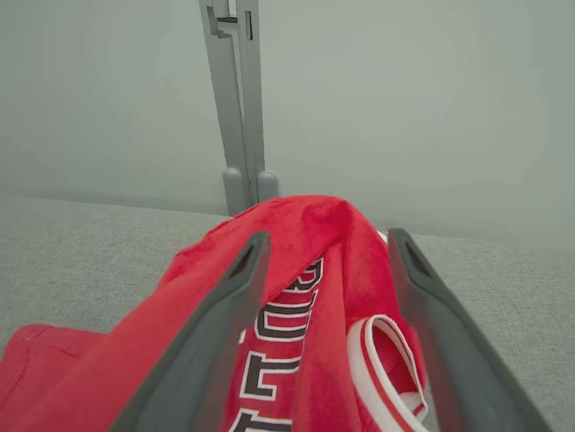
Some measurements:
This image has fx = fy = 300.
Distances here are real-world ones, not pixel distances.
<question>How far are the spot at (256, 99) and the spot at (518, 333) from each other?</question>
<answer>45.3 centimetres.</answer>
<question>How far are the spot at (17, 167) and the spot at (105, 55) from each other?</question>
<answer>37.1 centimetres.</answer>
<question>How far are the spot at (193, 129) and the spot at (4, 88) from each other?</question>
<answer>32.9 centimetres.</answer>
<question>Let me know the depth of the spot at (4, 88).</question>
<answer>53.1 centimetres.</answer>
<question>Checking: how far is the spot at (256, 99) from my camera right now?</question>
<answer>48.2 centimetres.</answer>
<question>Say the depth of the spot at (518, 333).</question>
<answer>22.2 centimetres.</answer>
